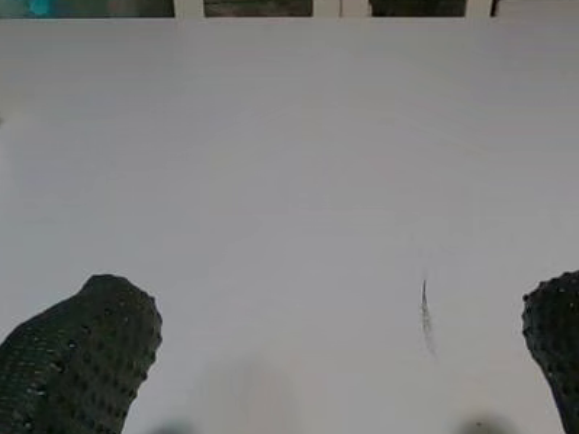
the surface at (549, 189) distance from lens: 24 cm
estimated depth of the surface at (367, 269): 20 cm
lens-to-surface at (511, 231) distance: 22 cm
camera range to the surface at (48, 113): 34 cm
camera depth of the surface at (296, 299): 19 cm
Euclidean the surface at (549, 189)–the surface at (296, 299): 13 cm
